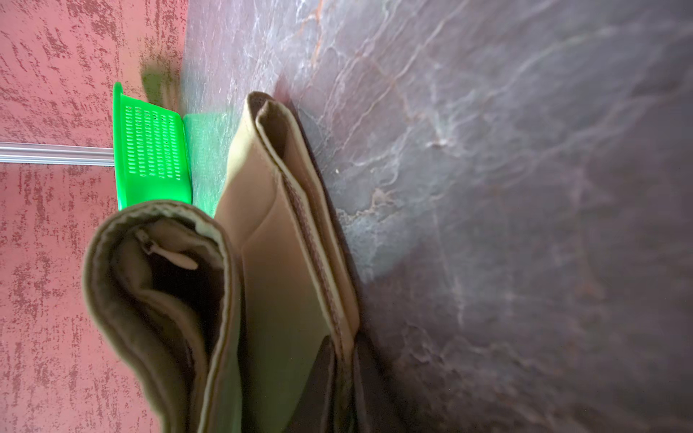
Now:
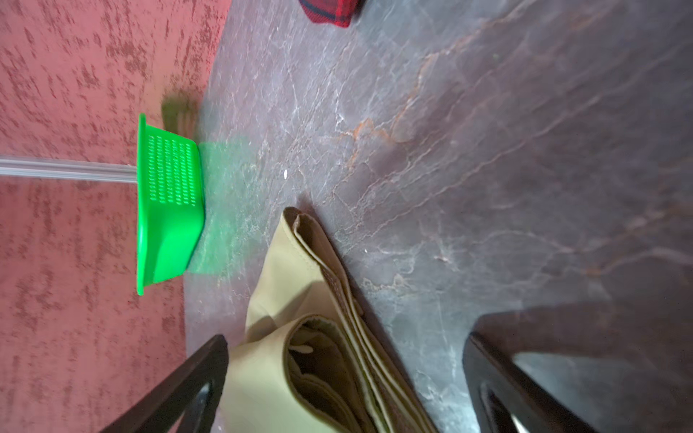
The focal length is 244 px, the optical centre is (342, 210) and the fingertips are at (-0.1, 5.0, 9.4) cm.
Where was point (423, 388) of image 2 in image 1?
[416, 346]
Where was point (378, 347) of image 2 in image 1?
[345, 287]
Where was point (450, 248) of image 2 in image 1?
[451, 120]
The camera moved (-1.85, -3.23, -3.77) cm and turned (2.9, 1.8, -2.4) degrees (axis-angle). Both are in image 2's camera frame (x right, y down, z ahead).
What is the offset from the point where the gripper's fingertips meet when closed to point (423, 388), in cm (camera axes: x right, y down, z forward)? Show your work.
In image 1: (416, 346)
Lens distortion: small, but non-square pixels can throw off triangulation
Depth by eye ≈ 11.2 cm
Right of the camera ≈ 3.8 cm
Down from the camera ≈ 7.7 cm
From the fingertips = (right, down, depth) - fingertips = (3.8, 7.7, 11.2) - (-0.1, 5.0, 9.4) = (3.9, 2.7, 1.8) cm
Between the fingers? no
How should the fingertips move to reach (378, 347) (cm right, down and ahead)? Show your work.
In image 1: (345, 287)
Lens distortion: small, but non-square pixels can throw off triangulation
Depth by eye ≈ 12.8 cm
Right of the camera ≈ 1.9 cm
Down from the camera ≈ 6.7 cm
From the fingertips = (right, down, depth) - fingertips = (1.9, 6.7, 12.8) - (-0.1, 5.0, 9.4) = (2.0, 1.7, 3.4) cm
Between the fingers? no
